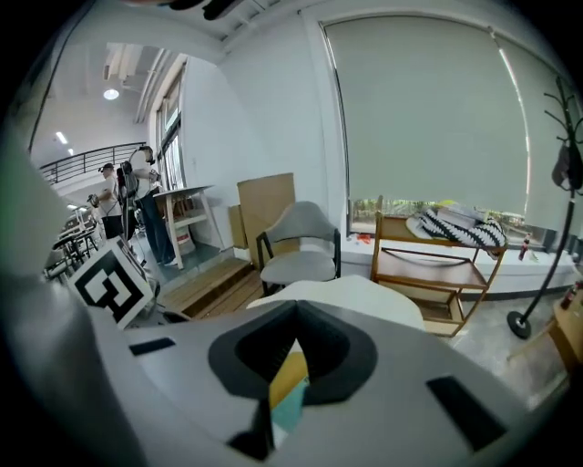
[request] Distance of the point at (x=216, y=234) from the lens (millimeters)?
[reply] 1434
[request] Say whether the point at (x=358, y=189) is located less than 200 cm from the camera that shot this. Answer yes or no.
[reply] Yes.
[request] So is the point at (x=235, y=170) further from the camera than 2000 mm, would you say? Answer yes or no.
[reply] No.
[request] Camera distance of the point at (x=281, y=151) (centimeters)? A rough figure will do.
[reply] 99
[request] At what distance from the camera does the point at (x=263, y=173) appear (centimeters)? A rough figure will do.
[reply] 114
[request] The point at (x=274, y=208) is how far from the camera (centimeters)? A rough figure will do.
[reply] 115
